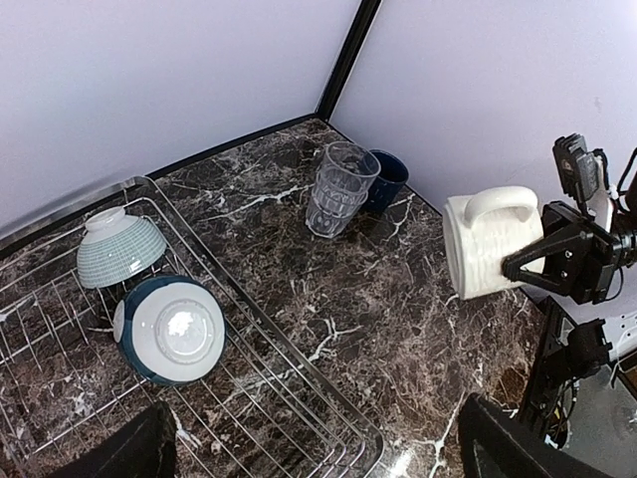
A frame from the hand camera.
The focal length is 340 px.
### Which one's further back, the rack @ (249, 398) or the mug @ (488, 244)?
the rack

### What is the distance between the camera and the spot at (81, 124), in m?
0.367 metres

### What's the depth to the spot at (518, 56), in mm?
498 millimetres

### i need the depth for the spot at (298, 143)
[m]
0.693 metres

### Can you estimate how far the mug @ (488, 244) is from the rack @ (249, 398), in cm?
30.2 centimetres

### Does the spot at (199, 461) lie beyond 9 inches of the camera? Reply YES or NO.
YES

